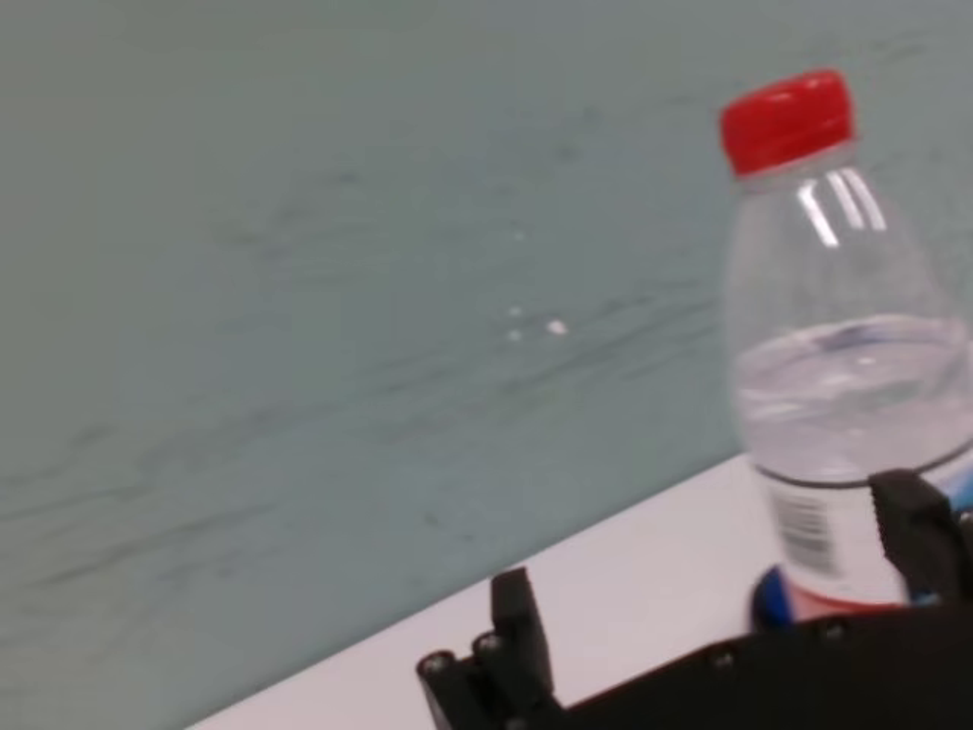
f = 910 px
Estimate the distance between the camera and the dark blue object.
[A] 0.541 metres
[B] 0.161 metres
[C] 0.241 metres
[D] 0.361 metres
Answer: D
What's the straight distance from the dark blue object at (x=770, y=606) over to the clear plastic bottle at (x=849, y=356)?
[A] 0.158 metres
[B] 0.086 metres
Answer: A
